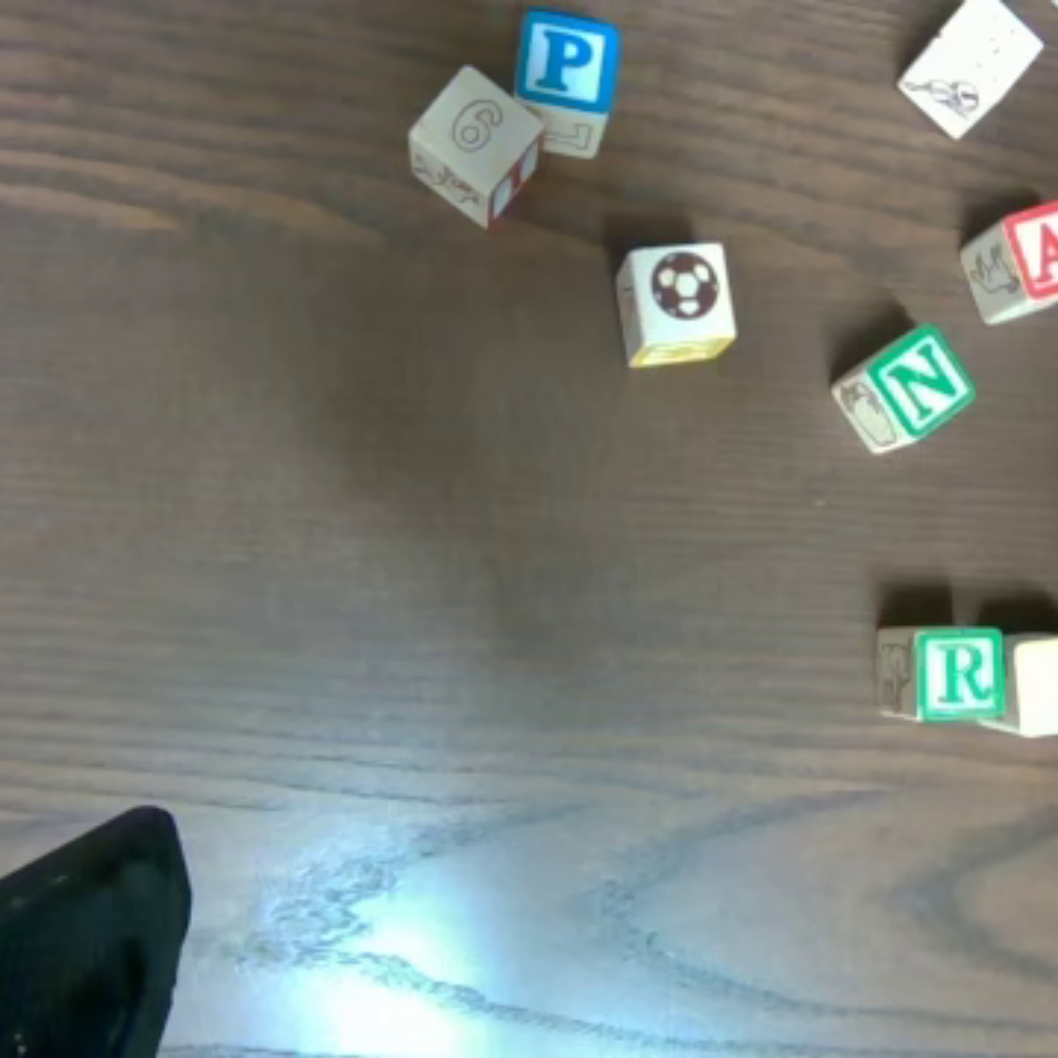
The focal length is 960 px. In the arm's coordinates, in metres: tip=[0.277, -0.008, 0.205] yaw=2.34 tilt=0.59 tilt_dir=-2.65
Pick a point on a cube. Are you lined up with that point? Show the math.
Cube: at (568, 45)
Going straight down, the gripper lands at: (501, 704)
Error right in the picture ≈ 0.014 m
Error up in the picture ≈ 0.204 m
Picture right, in the arm's axes = (cos(yaw), sin(yaw)) = (cos(2.34), sin(2.34)) = (-0.696, 0.718)
Picture up, in the arm's axes = (-sin(yaw), cos(yaw)) = (-0.718, -0.696)
Move = error right × picture right + error up × picture up = 0.014 × (-0.696, 0.718) + 0.204 × (-0.718, -0.696) = (-0.156, -0.132) m
Target = tip + move = (0.277, -0.008) + (-0.156, -0.132) = (0.121, -0.140) m
Distance to move = √((-0.156)² + (-0.132)²) = 0.204 m
Lined up (within 0.02 m)? 0.204 ≥ 0.02, so no
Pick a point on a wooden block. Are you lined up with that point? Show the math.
Wooden block: at (906, 392)
Going straight down, the gripper lands at: (501, 704)
Error right in the picture ≈ 0.124 m
Error up in the picture ≈ 0.100 m
Picture right, in the arm's axes = (cos(yaw), sin(yaw)) = (cos(2.34), sin(2.34)) = (-0.696, 0.718)
Picture up, in the arm's axes = (-sin(yaw), cos(yaw)) = (-0.718, -0.696)
Move = error right × picture right + error up × picture up = 0.124 × (-0.696, 0.718) + 0.100 × (-0.718, -0.696) = (-0.158, 0.019) m
Target = tip + move = (0.277, -0.008) + (-0.158, 0.019) = (0.119, 0.011) m
Distance to move = √((-0.158)² + 0.019²) = 0.159 m
Lined up (within 0.02 m)? 0.159 ≥ 0.02, so no
